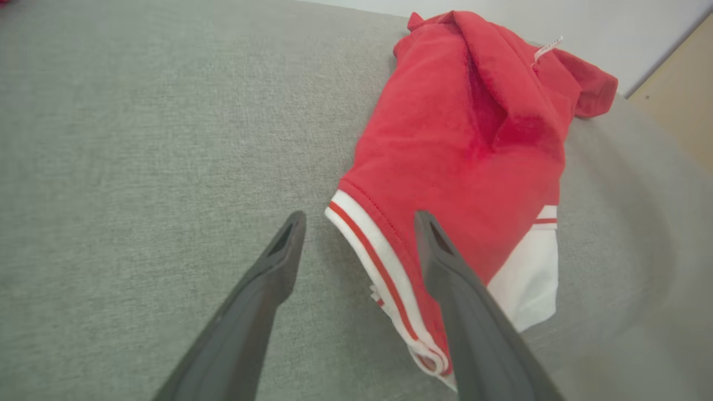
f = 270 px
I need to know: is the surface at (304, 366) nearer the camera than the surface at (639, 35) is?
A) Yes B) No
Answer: A
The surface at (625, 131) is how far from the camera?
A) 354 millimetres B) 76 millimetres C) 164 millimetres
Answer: A
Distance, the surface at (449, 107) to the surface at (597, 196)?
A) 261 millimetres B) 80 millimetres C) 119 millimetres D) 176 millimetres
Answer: D
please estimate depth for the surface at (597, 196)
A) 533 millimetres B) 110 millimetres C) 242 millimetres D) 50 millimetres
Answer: C
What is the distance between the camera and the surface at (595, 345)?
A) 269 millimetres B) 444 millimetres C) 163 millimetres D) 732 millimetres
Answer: C
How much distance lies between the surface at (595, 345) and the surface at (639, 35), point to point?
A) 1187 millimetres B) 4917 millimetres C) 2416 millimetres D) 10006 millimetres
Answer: A
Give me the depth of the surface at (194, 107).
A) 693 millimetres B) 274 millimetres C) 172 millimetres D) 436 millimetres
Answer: C
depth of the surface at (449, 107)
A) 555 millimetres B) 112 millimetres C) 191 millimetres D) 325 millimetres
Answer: C
